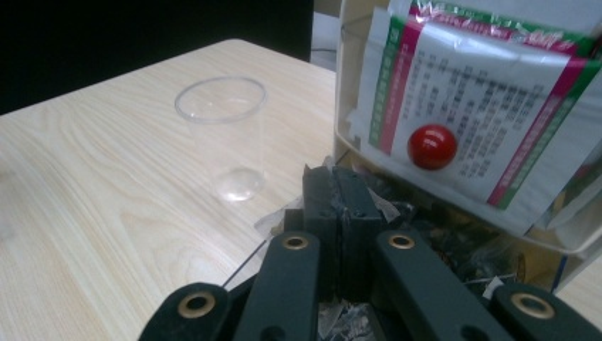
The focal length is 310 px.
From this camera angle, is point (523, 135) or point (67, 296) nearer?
point (523, 135)

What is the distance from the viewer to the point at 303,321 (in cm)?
5.0

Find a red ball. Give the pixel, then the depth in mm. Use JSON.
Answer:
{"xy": [432, 147], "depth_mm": 112}

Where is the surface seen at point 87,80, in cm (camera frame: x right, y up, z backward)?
(-51.7, 22.2, -74.3)

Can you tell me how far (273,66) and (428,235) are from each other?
40.1 centimetres

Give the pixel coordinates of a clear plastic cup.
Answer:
[222,135]

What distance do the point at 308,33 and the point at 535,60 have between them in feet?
4.391

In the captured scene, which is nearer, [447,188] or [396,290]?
[396,290]

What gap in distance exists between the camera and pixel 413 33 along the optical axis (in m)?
0.110

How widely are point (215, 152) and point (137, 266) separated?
10.6 cm

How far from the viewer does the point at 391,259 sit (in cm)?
6.7

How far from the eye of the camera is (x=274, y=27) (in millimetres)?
1143

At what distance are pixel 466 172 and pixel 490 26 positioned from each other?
55 mm

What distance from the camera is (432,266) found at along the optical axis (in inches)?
2.53

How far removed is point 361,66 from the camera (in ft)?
0.443

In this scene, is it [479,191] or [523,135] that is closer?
[523,135]

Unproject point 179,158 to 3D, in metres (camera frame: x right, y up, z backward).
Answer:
(-0.129, 0.014, -0.331)

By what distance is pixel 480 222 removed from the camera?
0.429 ft

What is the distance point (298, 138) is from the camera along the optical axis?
0.355 m
